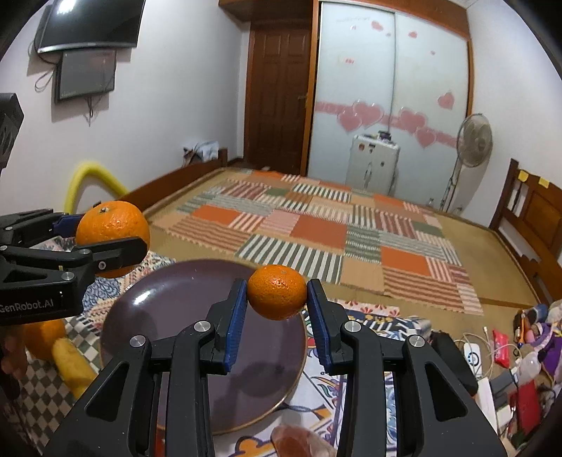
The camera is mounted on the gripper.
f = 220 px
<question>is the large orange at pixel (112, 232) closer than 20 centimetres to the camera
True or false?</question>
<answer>true</answer>
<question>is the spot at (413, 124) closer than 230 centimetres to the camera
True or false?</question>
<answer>true</answer>
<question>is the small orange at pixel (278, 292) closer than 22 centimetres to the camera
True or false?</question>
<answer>true</answer>
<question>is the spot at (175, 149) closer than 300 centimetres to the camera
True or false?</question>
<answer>true</answer>
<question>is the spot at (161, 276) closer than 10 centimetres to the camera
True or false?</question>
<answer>false</answer>
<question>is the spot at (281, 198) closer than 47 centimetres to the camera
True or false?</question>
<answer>false</answer>
